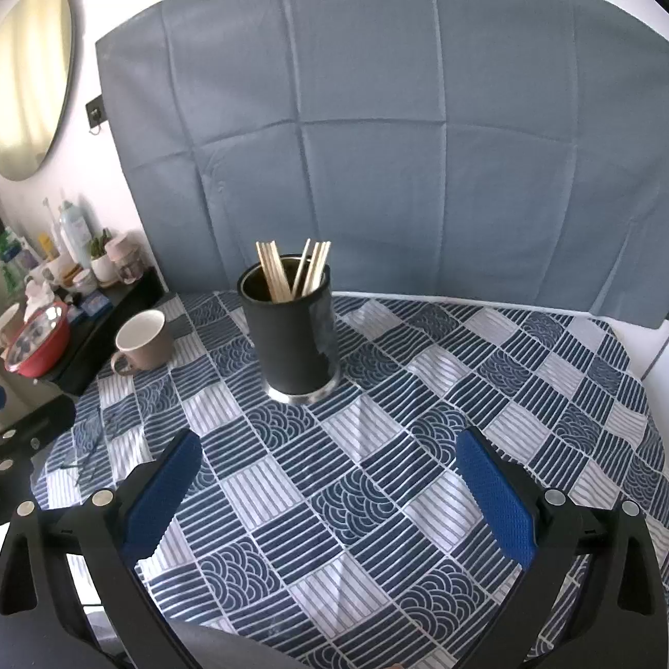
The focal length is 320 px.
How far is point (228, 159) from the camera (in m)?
0.437
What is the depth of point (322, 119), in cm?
36.8
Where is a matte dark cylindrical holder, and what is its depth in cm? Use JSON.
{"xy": [292, 335], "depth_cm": 34.6}
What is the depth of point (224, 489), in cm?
33.6
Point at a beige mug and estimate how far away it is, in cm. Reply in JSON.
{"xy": [143, 328], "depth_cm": 49.7}
